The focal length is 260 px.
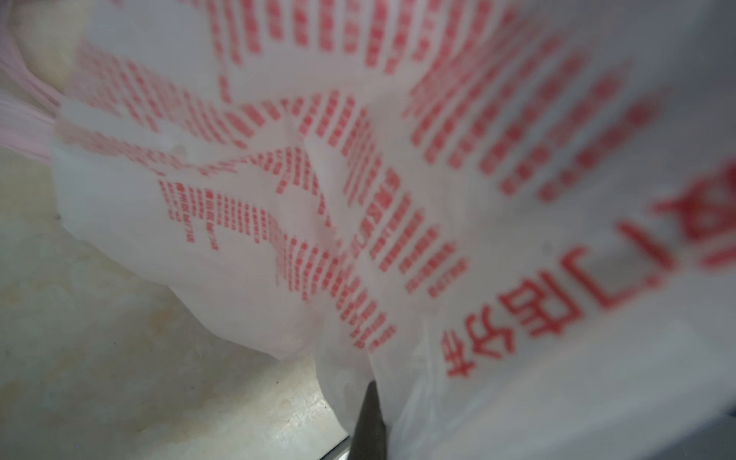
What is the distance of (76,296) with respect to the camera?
0.163 m

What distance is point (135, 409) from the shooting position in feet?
0.537

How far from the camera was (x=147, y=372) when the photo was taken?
167 millimetres

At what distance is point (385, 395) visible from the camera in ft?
0.264

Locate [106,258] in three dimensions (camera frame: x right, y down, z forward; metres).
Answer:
(-0.176, 0.011, 0.169)

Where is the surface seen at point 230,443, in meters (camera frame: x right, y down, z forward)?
(-0.099, 0.129, 0.175)

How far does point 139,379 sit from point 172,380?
0.019 meters

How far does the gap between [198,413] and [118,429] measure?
44 millimetres

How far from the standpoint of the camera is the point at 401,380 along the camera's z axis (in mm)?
74

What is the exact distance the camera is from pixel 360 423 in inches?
2.81

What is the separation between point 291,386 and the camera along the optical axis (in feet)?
0.619

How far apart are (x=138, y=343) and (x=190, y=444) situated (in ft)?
0.234

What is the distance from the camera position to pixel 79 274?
0.164 m

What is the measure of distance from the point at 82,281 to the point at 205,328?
0.078 meters

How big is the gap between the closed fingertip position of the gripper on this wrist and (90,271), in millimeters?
199

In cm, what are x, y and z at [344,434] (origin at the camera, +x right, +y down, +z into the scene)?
(-2.3, 13.8, 19.5)

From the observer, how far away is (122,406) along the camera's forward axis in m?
0.162

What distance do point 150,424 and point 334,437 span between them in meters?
0.120

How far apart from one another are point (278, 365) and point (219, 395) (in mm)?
41
